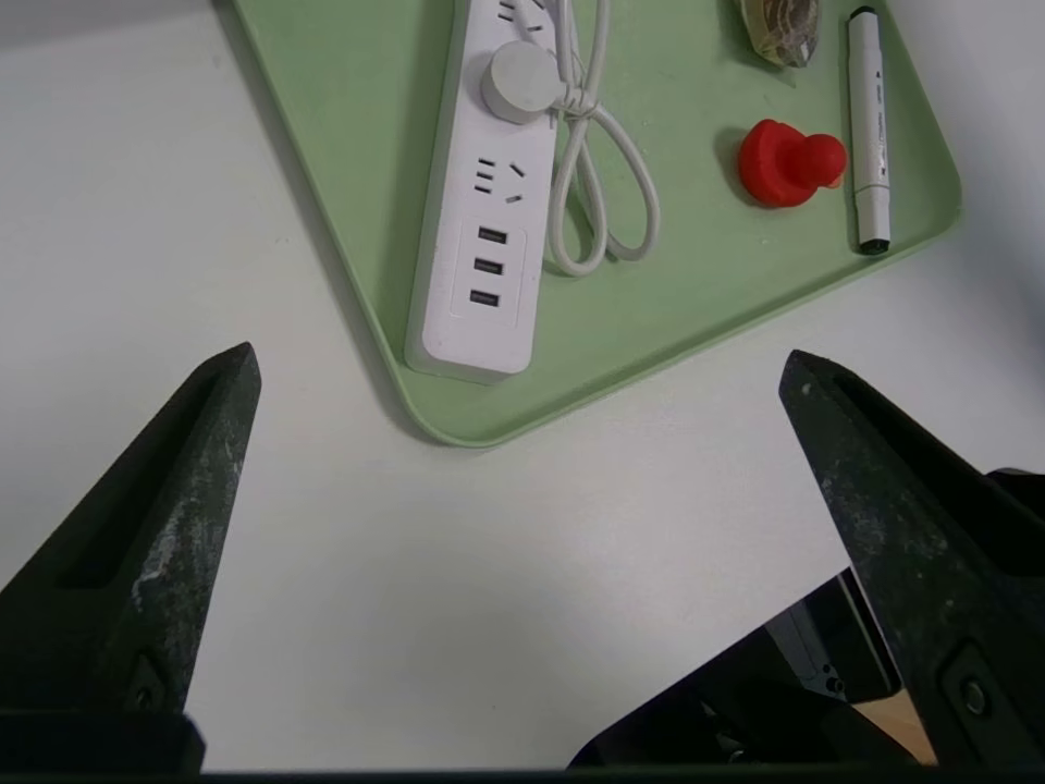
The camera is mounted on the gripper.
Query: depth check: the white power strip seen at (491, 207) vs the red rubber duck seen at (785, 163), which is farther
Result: The red rubber duck.
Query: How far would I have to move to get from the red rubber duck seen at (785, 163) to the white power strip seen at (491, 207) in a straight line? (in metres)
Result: 0.175 m.
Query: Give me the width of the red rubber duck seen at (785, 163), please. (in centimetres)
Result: 5.1 cm.
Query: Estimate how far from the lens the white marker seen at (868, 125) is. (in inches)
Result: 15.9 in.
